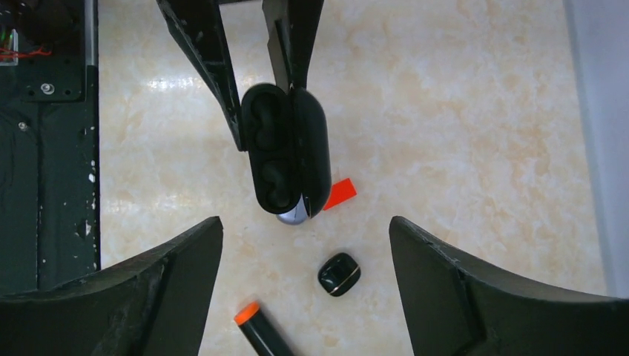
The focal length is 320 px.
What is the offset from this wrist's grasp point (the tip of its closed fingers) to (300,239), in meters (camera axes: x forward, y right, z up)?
(0.276, -0.016, -0.057)

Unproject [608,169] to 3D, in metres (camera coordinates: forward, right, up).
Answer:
(0.497, 0.461, 0.017)

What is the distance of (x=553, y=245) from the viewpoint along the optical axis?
0.474 meters

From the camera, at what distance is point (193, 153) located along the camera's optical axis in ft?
1.368

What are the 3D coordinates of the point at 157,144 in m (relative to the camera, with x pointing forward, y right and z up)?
(0.412, -0.203, 0.046)

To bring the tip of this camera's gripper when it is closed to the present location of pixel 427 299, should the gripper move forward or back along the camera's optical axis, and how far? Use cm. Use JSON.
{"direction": "back", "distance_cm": 4.7}

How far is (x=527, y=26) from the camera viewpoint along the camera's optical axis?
1.652 ft

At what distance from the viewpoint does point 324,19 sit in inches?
18.07

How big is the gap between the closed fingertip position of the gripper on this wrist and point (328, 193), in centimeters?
1.9

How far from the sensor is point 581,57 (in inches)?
20.34

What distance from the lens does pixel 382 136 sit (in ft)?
1.489

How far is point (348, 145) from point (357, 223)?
10.8cm

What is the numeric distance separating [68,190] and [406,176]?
1.433 ft

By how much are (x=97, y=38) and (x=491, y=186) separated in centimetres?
58.1

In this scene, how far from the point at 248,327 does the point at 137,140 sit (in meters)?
0.271

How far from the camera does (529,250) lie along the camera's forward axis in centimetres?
46.7

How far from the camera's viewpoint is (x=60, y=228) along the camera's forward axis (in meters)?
0.385

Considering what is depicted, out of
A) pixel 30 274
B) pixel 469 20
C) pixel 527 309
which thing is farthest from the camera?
pixel 469 20

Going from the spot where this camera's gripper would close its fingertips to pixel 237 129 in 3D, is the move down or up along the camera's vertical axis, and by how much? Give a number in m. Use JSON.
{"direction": "up", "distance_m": 0.046}

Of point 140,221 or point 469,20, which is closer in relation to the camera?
point 140,221

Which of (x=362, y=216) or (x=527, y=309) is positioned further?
(x=362, y=216)

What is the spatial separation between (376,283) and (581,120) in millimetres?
420

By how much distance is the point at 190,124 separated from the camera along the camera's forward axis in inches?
16.54

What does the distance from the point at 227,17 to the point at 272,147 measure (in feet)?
1.214

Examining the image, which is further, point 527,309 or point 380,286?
point 380,286

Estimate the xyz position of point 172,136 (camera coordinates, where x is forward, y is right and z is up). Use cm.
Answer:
(41.6, -18.5, 5.7)

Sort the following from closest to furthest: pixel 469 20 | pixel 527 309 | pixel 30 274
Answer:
pixel 527 309 → pixel 30 274 → pixel 469 20
